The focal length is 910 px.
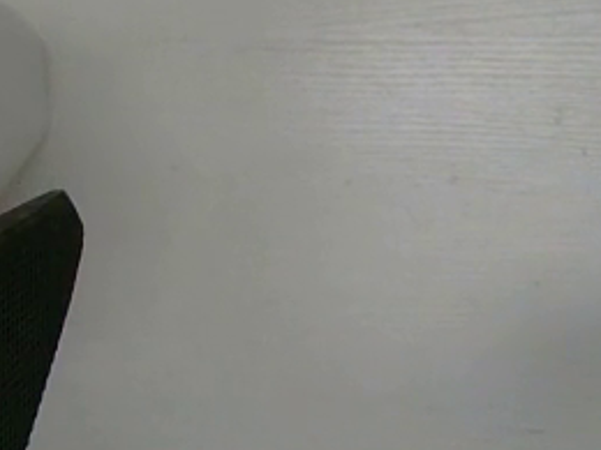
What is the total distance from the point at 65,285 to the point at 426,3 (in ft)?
1.453

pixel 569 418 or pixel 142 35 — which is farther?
pixel 142 35

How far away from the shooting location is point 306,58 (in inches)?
22.65

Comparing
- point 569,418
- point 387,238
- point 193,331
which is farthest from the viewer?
point 193,331

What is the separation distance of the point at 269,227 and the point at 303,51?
0.114 meters

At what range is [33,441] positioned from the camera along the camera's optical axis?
613mm

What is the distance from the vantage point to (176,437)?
58.2 centimetres

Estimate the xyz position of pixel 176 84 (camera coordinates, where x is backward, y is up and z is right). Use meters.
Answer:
(-0.603, 0.094, -0.081)

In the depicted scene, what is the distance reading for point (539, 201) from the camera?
0.521 m

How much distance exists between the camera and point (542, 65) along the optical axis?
526mm

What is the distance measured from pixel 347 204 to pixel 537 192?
115 millimetres

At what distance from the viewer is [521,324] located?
1.704 feet

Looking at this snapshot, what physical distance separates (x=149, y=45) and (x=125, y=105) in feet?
0.142

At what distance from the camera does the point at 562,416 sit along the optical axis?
20.03 inches

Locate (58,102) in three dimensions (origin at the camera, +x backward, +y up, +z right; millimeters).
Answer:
(-630, 85, -165)

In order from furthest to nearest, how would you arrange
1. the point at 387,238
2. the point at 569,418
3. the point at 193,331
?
the point at 193,331
the point at 387,238
the point at 569,418

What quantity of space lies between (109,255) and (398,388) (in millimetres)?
208

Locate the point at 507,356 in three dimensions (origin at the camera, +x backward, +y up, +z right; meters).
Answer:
(-0.521, -0.075, 0.119)

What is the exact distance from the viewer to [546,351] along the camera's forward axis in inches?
20.24

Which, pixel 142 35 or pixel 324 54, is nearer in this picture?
pixel 324 54

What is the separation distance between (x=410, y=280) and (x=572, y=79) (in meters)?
0.153

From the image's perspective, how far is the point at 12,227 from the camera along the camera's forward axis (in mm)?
133
